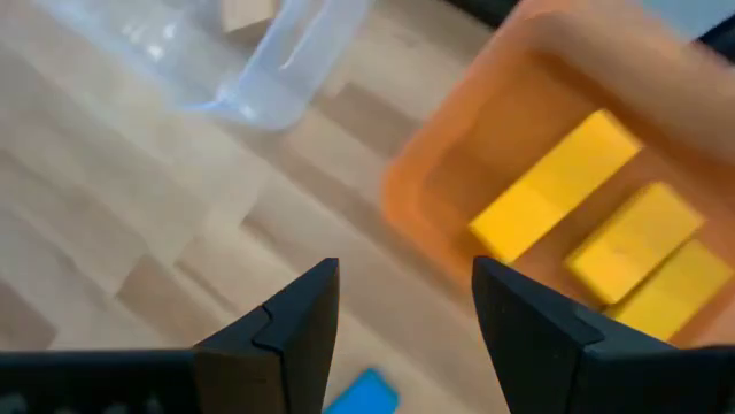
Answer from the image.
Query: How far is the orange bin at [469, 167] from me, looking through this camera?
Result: 219 mm.
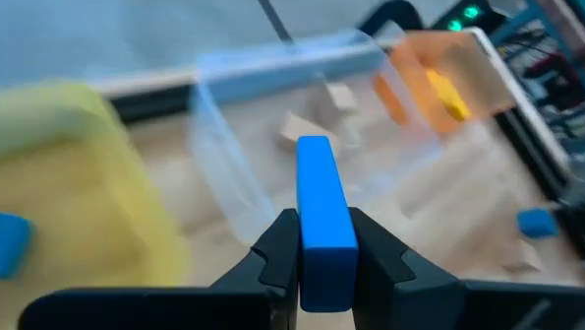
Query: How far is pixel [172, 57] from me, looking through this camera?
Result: 1275 mm.
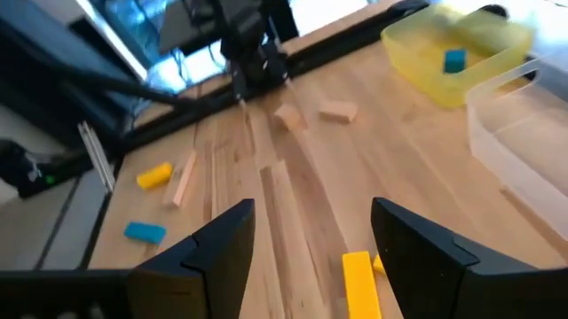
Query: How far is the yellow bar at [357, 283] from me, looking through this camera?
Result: 291 mm.
